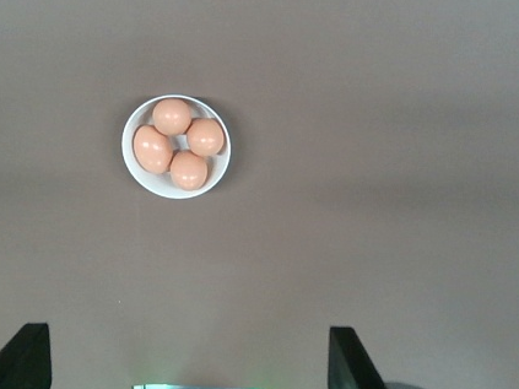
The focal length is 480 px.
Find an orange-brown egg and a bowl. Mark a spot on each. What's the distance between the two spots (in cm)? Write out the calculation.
Orange-brown egg: at (188, 167), depth ≈ 52.4 cm
Bowl: at (161, 185), depth ≈ 54.6 cm
Difference across the image ≈ 3.9 cm
Depth difference = 54.6 - 52.4 = 2.2 cm
Straight-line distance = sqrt(difference across the image^2 + depth difference^2) = sqrt(3.9^2 + 2.2^2) = 4.5 cm
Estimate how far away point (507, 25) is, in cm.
50.5
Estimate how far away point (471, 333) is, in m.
0.644
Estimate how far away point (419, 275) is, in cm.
61.6
